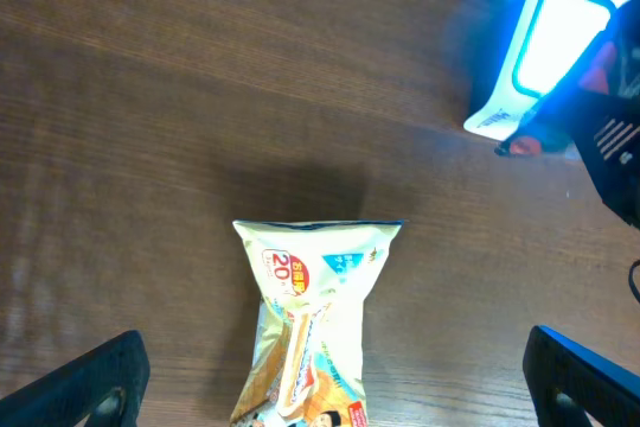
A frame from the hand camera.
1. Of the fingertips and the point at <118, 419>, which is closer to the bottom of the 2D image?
The point at <118, 419>.
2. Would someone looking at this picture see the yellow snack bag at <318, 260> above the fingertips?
Yes.
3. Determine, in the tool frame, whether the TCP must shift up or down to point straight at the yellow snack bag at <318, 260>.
Down.
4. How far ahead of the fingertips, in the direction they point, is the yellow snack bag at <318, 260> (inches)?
About 6.7 in.
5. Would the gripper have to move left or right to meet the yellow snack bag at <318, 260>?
Left.
